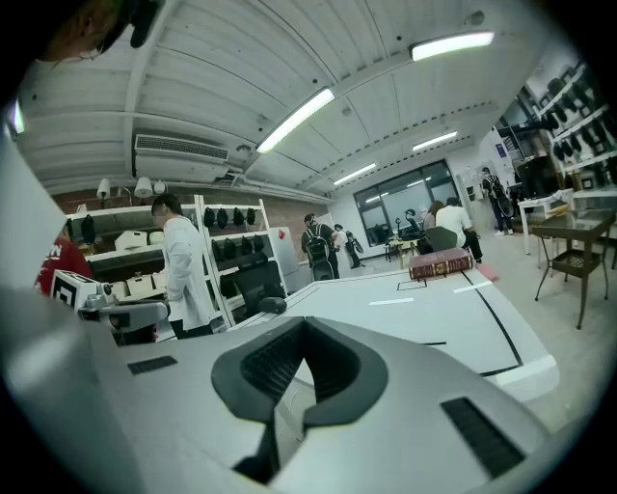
The distance from the camera to the case at x=441, y=264 is 1.3 ft.
distance from the case at x=441, y=264 to the spot at x=330, y=163 is roughly 12.3 ft
The spot at x=352, y=282 appears at a camera distance of 2.3 ft.
Judging by eye, the spot at x=343, y=118 is 6.4 ft from the camera.
From the viewpoint of this photo, the spot at x=298, y=289 is 8.3 ft away.
The spot at x=372, y=140 lies at roughly 8.9 ft from the camera.
Along the viewing axis, the spot at x=383, y=140 lies beyond the spot at x=226, y=311 by 4.1 ft.
